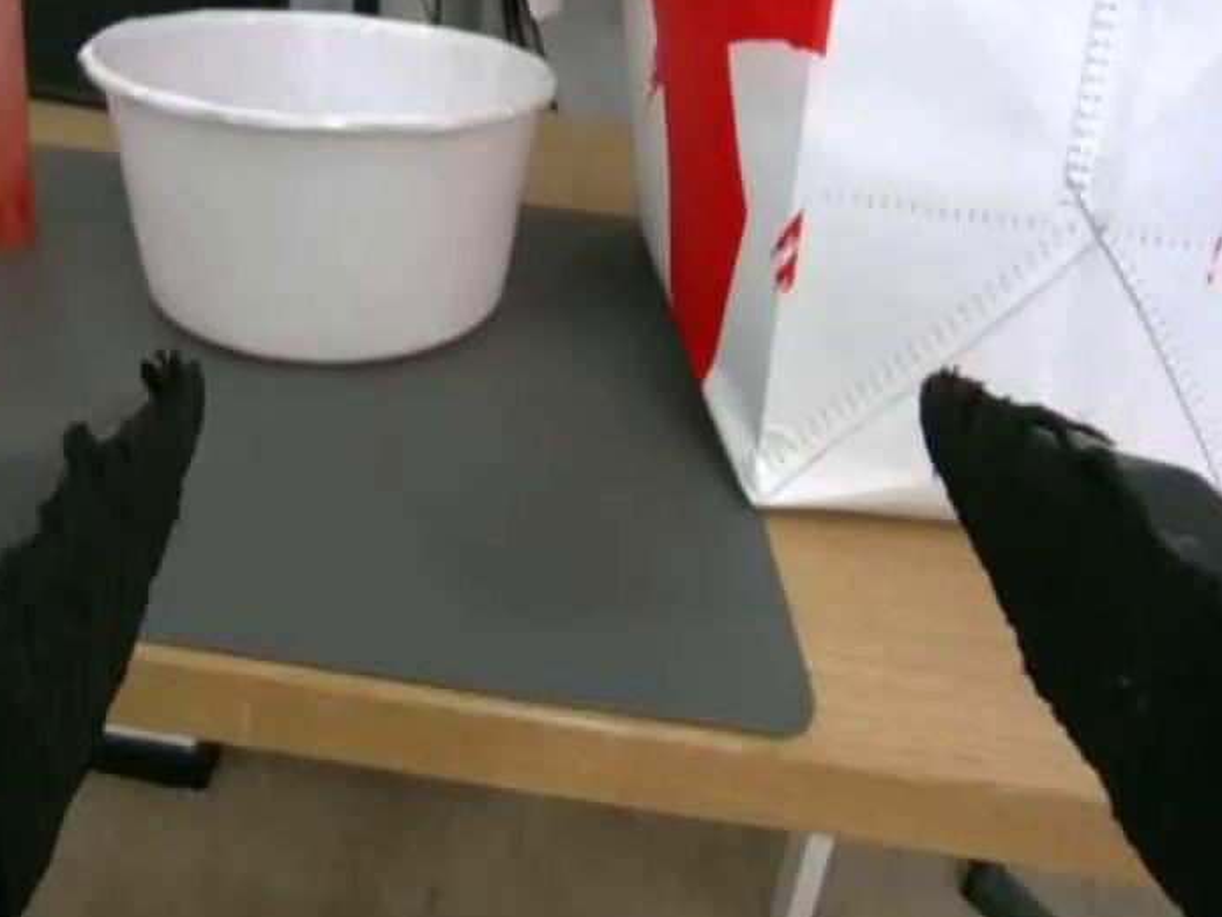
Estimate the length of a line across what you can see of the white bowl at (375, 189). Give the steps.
True size ~ 18.2 cm
Edge pixels: (126, 180), (520, 195)
Size in the image = sqrt((520 - 126)**2 + (195 - 180)**2) = 394 px
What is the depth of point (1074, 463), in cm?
9.3
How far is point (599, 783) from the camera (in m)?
0.26
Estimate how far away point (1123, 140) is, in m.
0.29
